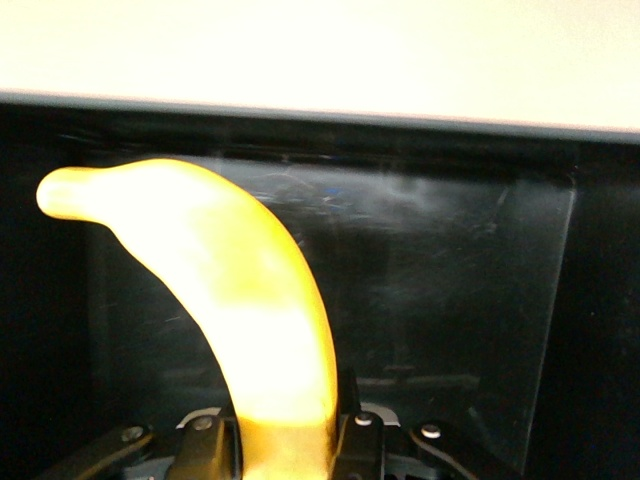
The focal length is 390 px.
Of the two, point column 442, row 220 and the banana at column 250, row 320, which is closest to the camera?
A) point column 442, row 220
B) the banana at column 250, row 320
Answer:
B)
